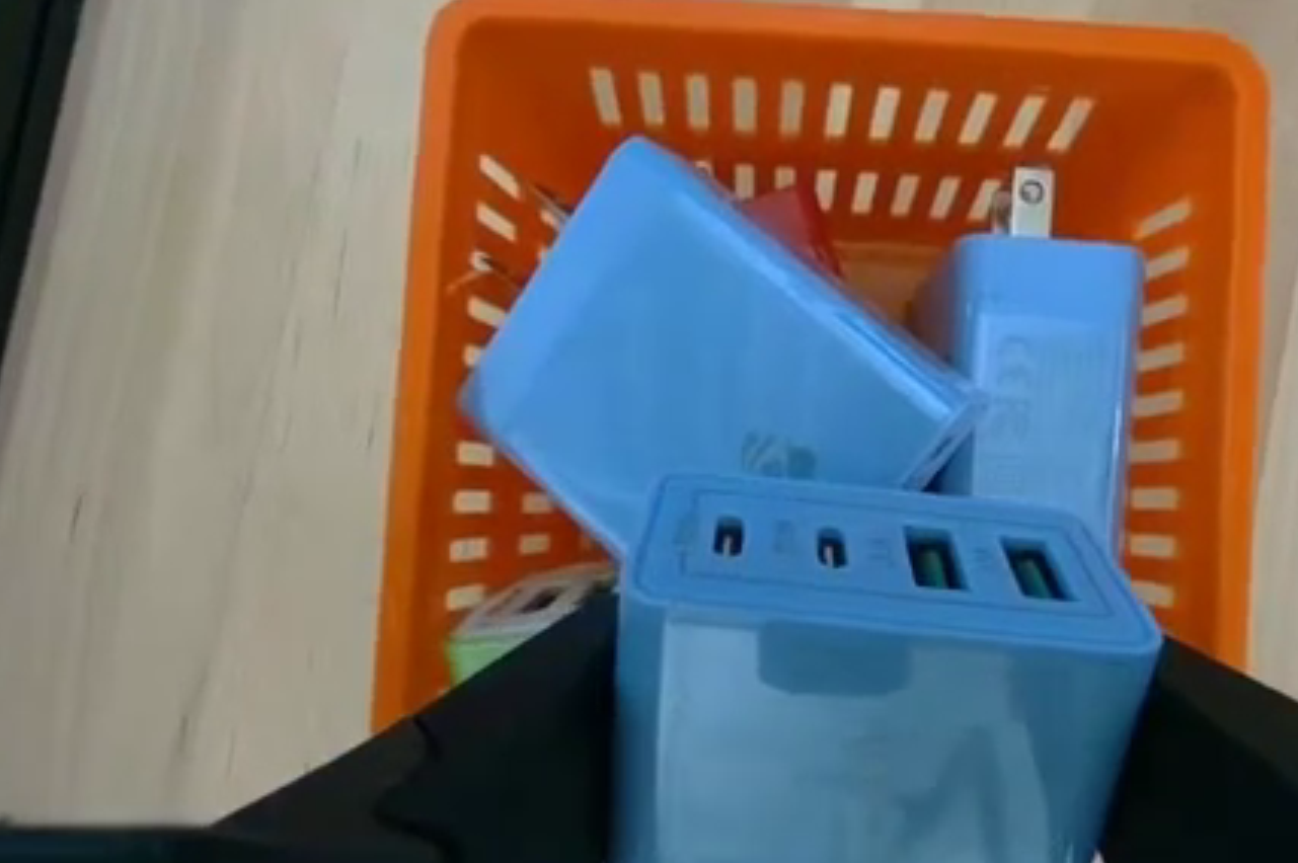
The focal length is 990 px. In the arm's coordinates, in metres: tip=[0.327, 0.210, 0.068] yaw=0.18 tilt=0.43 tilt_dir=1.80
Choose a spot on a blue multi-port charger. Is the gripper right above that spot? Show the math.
Blue multi-port charger: at (864, 703)
Spot straight below the gripper: (841, 640)
Error right in the picture ≈ 0.000 m
Error up in the picture ≈ -0.003 m
Picture right, in the arm's axes = (cos(yaw), sin(yaw)) = (cos(0.18), sin(0.18)) = (0.984, 0.179)
Picture up, in the arm's axes = (-sin(yaw), cos(yaw)) = (-0.179, 0.984)
Move = error right × picture right + error up × picture up = 0.000 × (0.984, 0.179) + (-0.003) × (-0.179, 0.984) = (0.001, -0.003) m
Target = tip + move = (0.327, 0.210) + (0.001, -0.003) = (0.328, 0.207) m
Distance to move = √(0.001² + (-0.003)²) = 0.003 m
Lined up (within 0.02 m)? 0.003 < 0.02, so yes
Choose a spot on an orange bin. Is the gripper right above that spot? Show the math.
Orange bin: at (1199, 278)
Spot straight below the gripper: (841, 640)
Error right in the picture ≈ 0.052 m
Error up in the picture ≈ 0.047 m
Picture right, in the arm's axes = (cos(yaw), sin(yaw)) = (cos(0.18), sin(0.18)) = (0.984, 0.179)
Picture up, in the arm's axes = (-sin(yaw), cos(yaw)) = (-0.179, 0.984)
Move = error right × picture right + error up × picture up = 0.052 × (0.984, 0.179) + 0.047 × (-0.179, 0.984) = (0.043, 0.056) m
Target = tip + move = (0.327, 0.210) + (0.043, 0.056) = (0.370, 0.266) m
Distance to move = √(0.043² + 0.056²) = 0.071 m
Lined up (within 0.02 m)? 0.071 ≥ 0.02, so no
